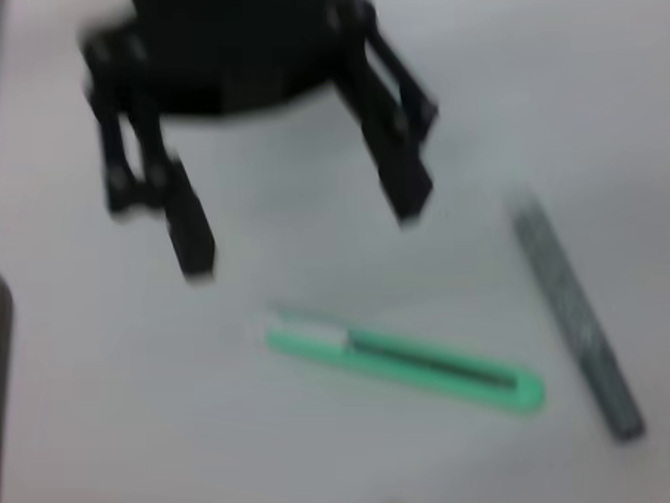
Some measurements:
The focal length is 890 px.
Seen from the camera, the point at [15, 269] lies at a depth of 45.6 centimeters.
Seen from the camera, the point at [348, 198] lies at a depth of 43.3 centimeters.
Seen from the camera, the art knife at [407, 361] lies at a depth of 35.9 centimeters.
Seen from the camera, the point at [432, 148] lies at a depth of 44.1 centimeters.
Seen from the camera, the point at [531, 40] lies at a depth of 47.6 centimeters.
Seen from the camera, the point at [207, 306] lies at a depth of 41.1 centimeters.
